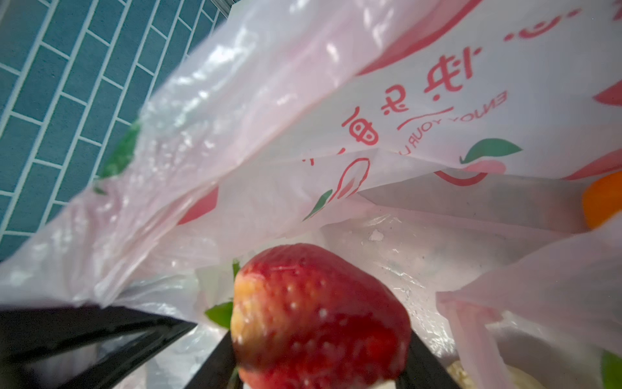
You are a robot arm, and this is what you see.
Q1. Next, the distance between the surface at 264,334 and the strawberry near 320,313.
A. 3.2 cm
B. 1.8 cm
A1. B.

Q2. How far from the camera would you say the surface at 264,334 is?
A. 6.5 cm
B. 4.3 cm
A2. A.

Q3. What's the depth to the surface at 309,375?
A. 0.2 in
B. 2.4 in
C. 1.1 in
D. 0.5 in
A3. B.

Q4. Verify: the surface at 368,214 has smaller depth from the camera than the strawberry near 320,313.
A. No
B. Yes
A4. A.

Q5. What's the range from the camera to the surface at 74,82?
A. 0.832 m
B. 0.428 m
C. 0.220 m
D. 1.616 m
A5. B.

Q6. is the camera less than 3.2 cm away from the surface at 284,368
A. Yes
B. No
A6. B.

